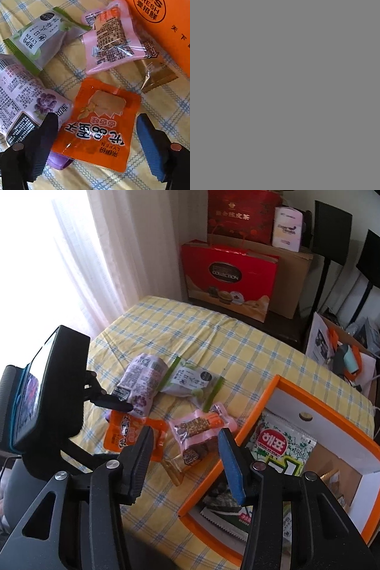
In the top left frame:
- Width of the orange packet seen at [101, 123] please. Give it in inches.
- 2.1 in.
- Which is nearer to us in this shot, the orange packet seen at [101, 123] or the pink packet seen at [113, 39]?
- The orange packet.
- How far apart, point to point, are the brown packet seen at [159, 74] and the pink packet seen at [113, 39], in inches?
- 2.2 in.
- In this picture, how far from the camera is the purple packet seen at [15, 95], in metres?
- 0.122 m.
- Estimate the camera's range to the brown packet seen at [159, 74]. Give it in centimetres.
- 13.6 cm.
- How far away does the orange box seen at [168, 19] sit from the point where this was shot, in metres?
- 0.131 m.
